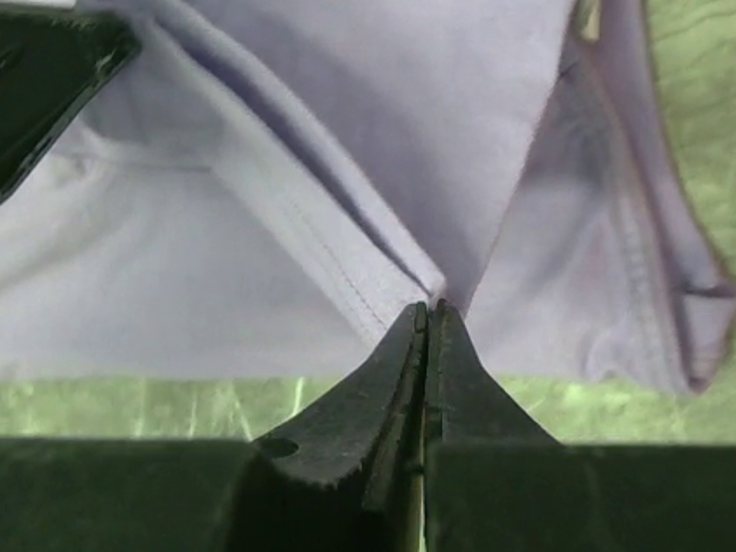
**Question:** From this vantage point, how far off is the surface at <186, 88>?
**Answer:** 0.231 m

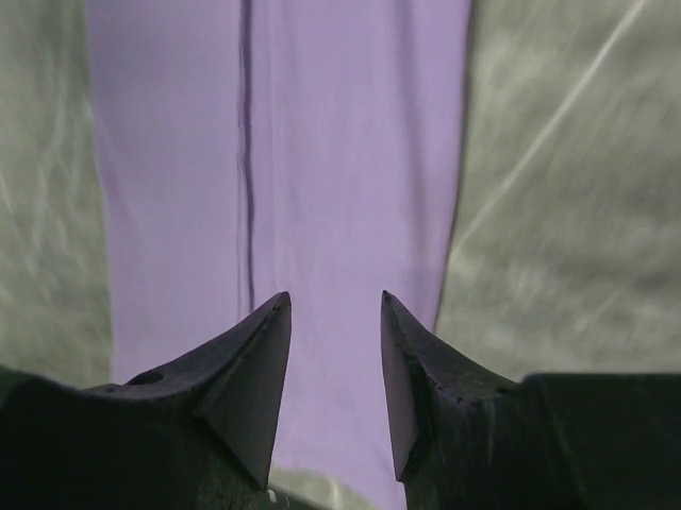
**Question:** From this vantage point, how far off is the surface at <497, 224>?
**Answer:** 0.213 m

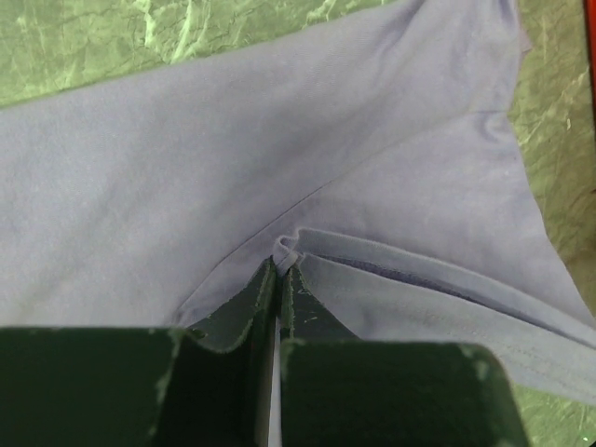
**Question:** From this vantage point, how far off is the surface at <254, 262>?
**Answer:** 0.170 m

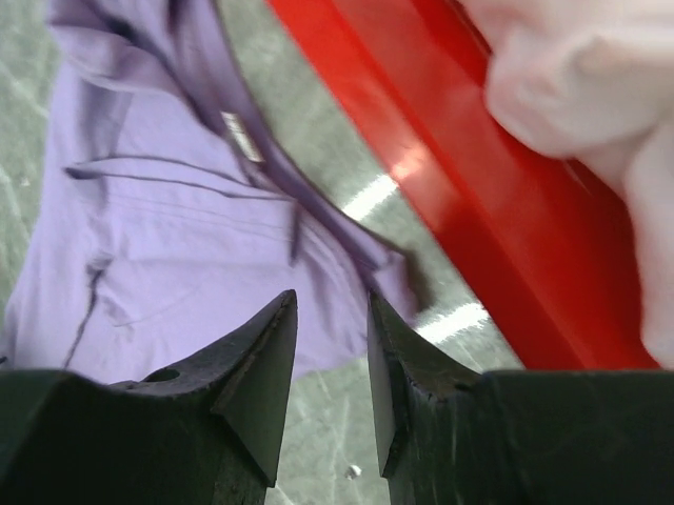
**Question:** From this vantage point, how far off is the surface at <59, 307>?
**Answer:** 0.421 m

